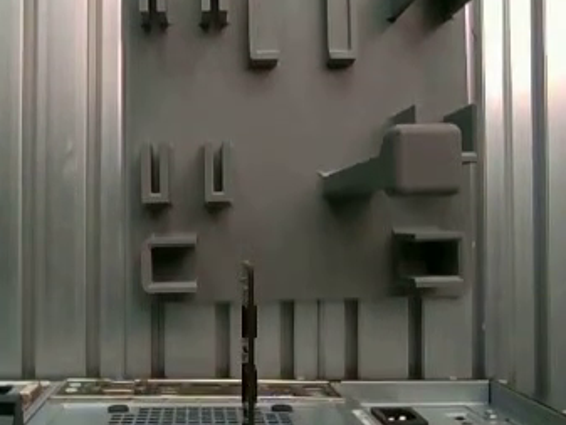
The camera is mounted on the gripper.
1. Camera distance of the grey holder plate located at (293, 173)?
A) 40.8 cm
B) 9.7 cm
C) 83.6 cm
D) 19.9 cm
A)
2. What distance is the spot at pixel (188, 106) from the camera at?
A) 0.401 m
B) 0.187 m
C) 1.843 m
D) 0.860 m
A)
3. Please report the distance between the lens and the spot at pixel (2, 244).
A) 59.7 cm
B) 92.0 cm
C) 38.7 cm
C)
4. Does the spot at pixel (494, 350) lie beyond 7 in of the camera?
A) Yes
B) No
A)
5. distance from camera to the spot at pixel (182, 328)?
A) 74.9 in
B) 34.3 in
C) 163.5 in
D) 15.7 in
D)
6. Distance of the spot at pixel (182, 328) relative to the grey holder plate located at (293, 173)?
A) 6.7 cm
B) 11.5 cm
B)
